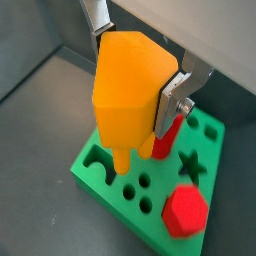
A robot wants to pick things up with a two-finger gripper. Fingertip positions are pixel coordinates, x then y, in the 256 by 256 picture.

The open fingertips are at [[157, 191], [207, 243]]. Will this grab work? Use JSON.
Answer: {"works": true}

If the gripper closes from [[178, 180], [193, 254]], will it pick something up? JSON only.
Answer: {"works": true}

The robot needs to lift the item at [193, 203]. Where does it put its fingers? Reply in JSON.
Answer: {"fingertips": [[167, 185], [197, 246]]}

